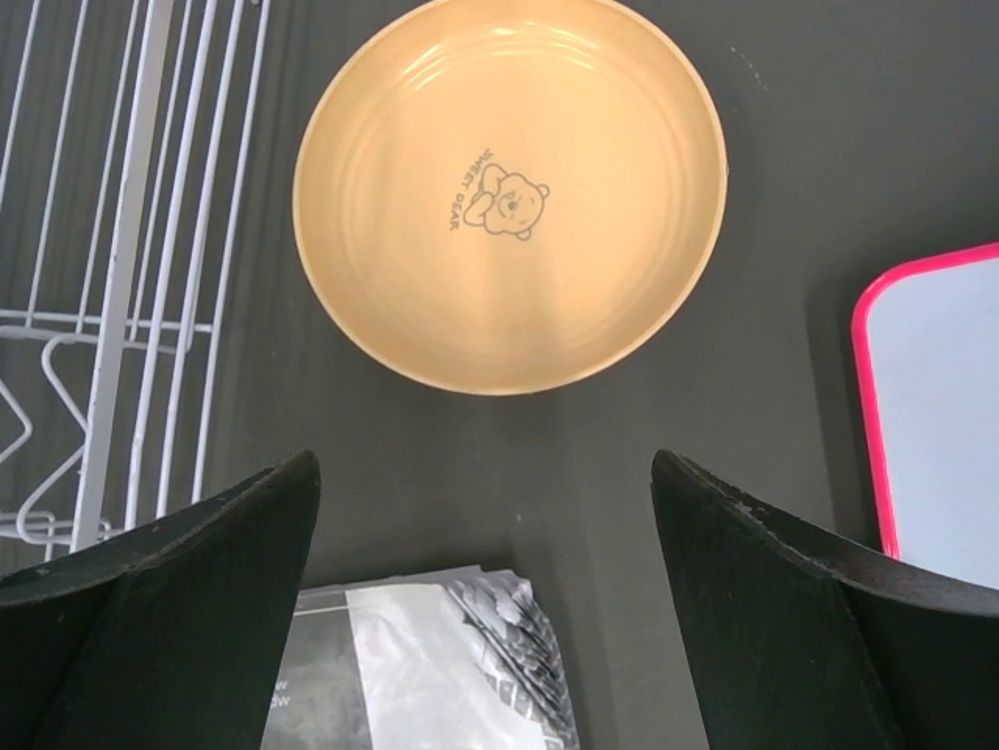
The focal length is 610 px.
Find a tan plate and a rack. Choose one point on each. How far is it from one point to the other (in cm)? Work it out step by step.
Tan plate: pixel (511, 172), depth: about 30.3 cm
Rack: pixel (74, 391), depth: about 32.4 cm
Difference in the image plane: about 25.8 cm
Depth difference = 32.4 - 30.3 = 2.1 cm
Straight-line distance = sqrt(difference in the image plane^2 + depth difference^2) = sqrt(25.8^2 + 2.1^2) = 25.9 cm
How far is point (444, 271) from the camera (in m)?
0.301
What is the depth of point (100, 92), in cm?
33.8
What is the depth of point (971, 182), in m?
0.285
